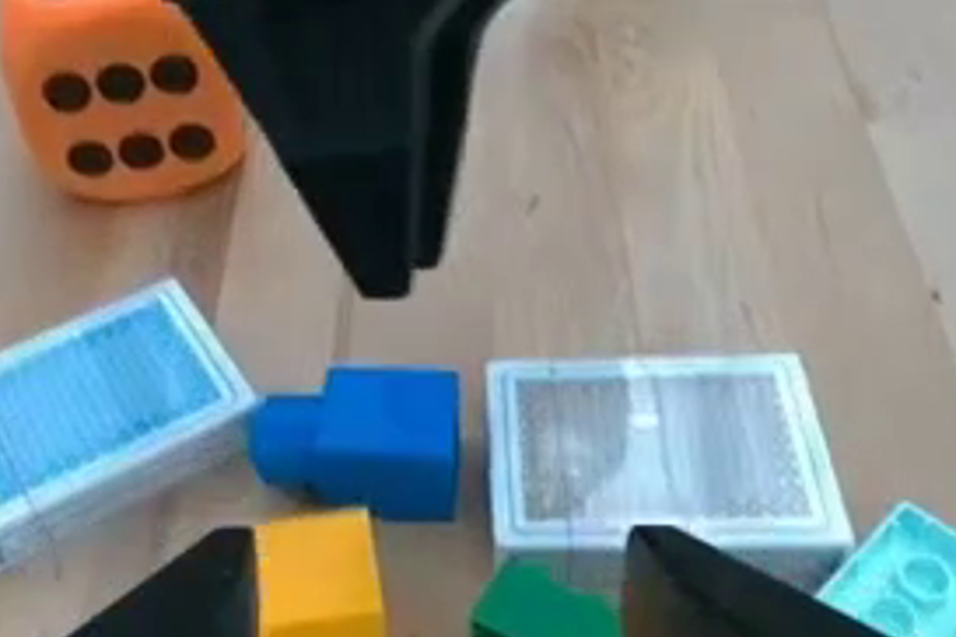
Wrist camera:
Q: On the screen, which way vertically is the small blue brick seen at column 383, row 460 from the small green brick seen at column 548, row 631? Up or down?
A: Up
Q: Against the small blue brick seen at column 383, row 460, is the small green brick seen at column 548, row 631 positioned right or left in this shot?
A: Right
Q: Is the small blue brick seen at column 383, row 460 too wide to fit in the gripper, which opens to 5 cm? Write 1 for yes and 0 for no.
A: 0
